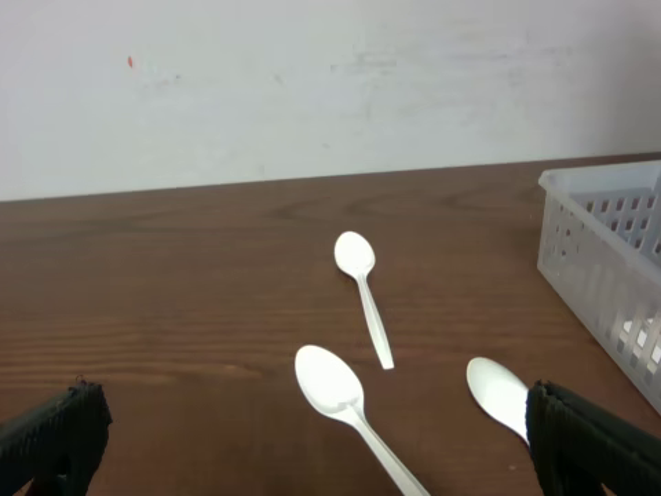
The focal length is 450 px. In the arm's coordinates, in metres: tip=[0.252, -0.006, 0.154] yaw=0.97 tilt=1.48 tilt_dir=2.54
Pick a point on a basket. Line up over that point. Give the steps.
Basket: at (613, 276)
Spot straight below the gripper: below the image
Offset right in the image ≈ 0.195 m
Offset up in the image ≈ 0.177 m
Image right, in the arm's axes = (cos(yaw), sin(yaw)) = (cos(0.97), sin(0.97)) = (0.565, 0.825)
Image up, in the arm's axes = (-sin(yaw), cos(yaw)) = (-0.825, 0.565)
Move = offset right × image right + offset up × image up = 0.195 × (0.565, 0.825) + 0.177 × (-0.825, 0.565) = (-0.036, 0.261) m
Target = tip + move = (0.252, -0.006) + (-0.036, 0.261) = (0.216, 0.255) m
Distance to move = √((-0.036)² + 0.261²) = 0.263 m
Already lined up (within 0.02 m)? 0.263 ≥ 0.02, so no
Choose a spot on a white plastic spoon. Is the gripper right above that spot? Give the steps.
White plastic spoon: at (499, 391)
Spot straight below the gripper: below the image
Offset right in the image ≈ 0.113 m
Offset up in the image ≈ 0.134 m
Image right, in the arm's axes = (cos(yaw), sin(yaw)) = (cos(0.97), sin(0.97)) = (0.565, 0.825)
Image up, in the arm's axes = (-sin(yaw), cos(yaw)) = (-0.825, 0.565)
Move = offset right × image right + offset up × image up = 0.113 × (0.565, 0.825) + 0.134 × (-0.825, 0.565) = (-0.047, 0.169) m
Target = tip + move = (0.252, -0.006) + (-0.047, 0.169) = (0.205, 0.163) m
Distance to move = √((-0.047)² + 0.169²) = 0.175 m
Lined up (within 0.02 m)? 0.175 ≥ 0.02, so no
